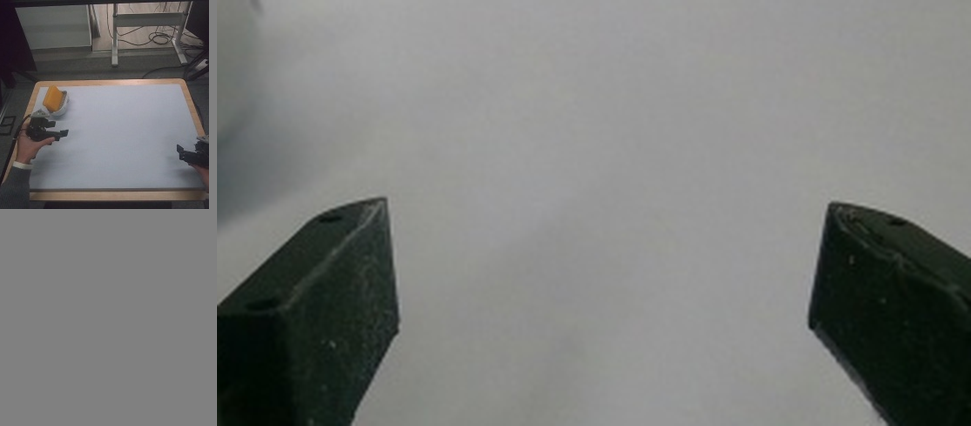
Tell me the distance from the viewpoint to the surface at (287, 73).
Along the camera's viewing axis, the surface at (287, 73) is 21.5 cm out.
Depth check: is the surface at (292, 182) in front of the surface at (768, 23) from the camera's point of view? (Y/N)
Y
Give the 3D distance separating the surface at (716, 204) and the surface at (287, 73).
Measured in 3D, the distance from the surface at (716, 204) to the surface at (287, 73) is 16.5 cm.
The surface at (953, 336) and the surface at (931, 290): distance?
The vector from the surface at (953, 336) to the surface at (931, 290) has a length of 0.7 cm.
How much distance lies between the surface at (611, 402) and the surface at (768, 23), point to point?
The straight-line distance between the surface at (611, 402) and the surface at (768, 23) is 19.7 cm.
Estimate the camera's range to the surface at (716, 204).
The surface at (716, 204) appears at a camera distance of 22.6 cm.
